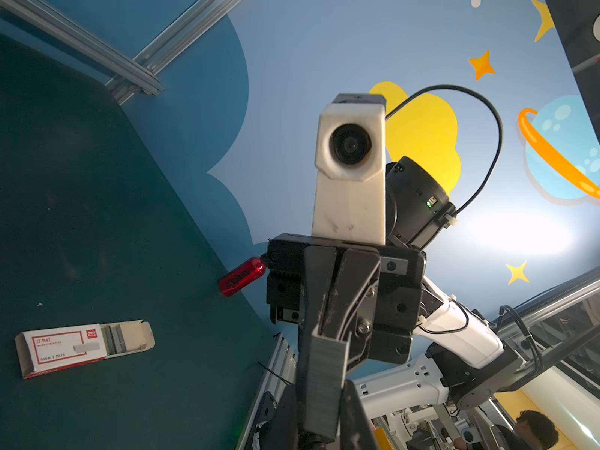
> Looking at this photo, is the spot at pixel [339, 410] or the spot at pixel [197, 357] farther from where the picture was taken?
the spot at pixel [197, 357]
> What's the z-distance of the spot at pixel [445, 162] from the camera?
62.9 cm
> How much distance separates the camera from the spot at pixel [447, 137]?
62.4 cm
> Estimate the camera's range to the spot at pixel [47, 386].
24.4 cm
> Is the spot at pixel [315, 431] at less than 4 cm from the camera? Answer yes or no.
no
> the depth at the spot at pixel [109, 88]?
62.5 cm
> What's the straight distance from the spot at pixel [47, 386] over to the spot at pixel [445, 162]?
78.0 cm
